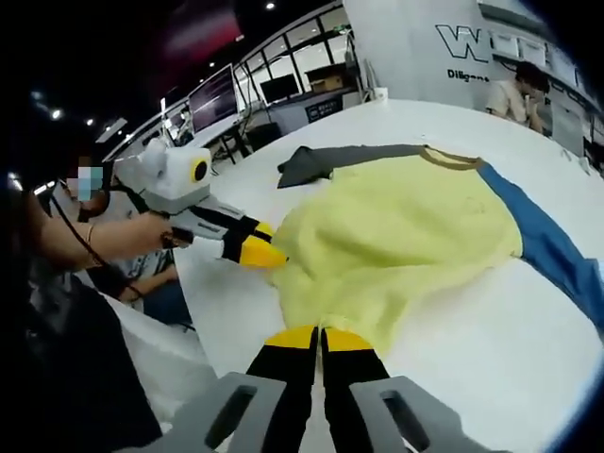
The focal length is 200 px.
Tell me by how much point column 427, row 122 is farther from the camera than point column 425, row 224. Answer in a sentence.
Point column 427, row 122 is farther by 274 mm.

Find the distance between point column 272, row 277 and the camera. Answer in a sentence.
The depth is 219 mm.

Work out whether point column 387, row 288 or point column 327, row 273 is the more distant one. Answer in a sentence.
It's point column 327, row 273.

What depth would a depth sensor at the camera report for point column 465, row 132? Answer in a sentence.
That's 379 mm.

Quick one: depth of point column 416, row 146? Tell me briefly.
About 349 mm from the camera.

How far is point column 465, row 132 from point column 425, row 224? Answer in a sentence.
I get 449 mm.

